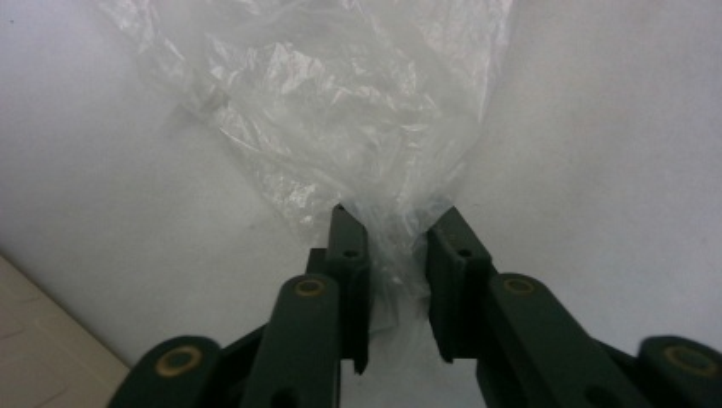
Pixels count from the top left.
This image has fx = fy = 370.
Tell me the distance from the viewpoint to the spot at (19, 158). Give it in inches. ~4.3 inches
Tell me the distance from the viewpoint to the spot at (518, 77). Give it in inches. ~4.5 inches
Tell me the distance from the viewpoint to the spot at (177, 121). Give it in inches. ~4.4 inches
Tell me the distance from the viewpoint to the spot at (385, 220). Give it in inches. ~3.6 inches
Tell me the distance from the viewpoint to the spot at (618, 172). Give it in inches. ~4.5 inches
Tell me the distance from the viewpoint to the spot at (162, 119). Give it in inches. ~4.4 inches
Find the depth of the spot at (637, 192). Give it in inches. ~4.5 inches
